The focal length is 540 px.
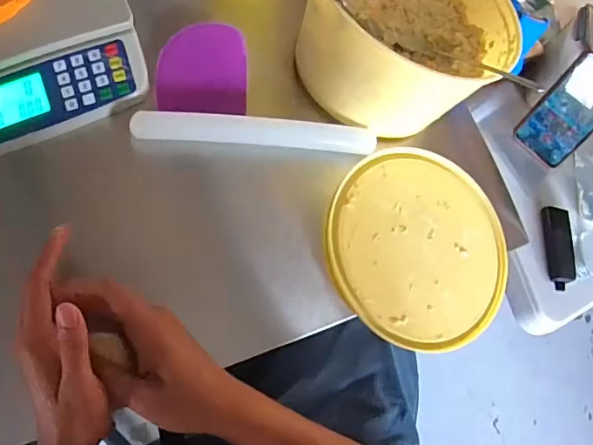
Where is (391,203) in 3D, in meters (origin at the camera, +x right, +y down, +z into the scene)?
(0.092, -0.020, 0.514)

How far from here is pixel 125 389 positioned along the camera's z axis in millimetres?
324

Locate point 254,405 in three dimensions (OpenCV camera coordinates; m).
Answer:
(-0.027, 0.124, 0.347)

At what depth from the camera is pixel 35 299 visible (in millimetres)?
316

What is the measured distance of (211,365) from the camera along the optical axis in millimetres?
350

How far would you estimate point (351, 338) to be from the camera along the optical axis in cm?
52.0

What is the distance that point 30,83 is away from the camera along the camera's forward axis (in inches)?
17.02

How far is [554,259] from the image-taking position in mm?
616

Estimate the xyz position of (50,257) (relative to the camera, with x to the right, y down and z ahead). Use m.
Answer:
(-0.162, 0.019, 0.328)

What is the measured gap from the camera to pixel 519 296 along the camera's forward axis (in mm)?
617

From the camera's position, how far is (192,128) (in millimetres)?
474

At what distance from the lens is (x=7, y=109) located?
0.43 metres
